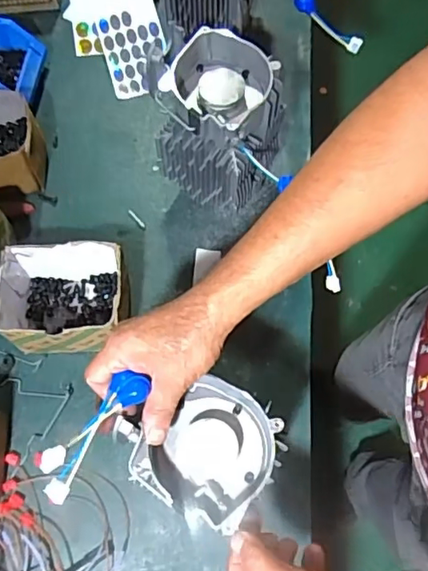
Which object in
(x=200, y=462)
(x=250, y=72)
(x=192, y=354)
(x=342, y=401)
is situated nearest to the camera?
(x=192, y=354)

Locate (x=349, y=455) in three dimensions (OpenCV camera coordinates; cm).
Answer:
(32.3, 40.8, 131.8)

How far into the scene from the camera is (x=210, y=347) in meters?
0.440

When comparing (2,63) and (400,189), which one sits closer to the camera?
(400,189)

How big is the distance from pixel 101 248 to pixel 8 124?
277 millimetres

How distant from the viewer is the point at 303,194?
0.403m

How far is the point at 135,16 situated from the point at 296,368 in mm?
588

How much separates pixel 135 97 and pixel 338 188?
53.9 cm

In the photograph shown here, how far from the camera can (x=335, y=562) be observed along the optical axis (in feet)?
3.738

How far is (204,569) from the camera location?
0.617 m

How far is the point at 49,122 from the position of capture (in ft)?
2.697

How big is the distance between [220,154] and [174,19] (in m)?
0.303

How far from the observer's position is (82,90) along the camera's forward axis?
0.852 m

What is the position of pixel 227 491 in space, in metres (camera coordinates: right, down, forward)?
(0.012, 0.183, 0.483)

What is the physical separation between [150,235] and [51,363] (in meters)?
0.218

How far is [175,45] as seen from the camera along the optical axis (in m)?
0.620

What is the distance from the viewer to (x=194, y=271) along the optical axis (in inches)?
29.56

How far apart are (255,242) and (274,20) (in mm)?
659

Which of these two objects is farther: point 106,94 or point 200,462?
point 106,94

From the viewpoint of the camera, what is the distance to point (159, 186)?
78.4 cm

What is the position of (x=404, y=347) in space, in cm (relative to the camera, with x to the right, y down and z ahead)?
(21.0, 6.9, 61.4)

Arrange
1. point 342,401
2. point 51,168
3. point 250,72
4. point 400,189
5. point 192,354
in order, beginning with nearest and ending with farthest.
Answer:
point 400,189 → point 192,354 → point 250,72 → point 51,168 → point 342,401

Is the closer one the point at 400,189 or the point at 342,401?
the point at 400,189
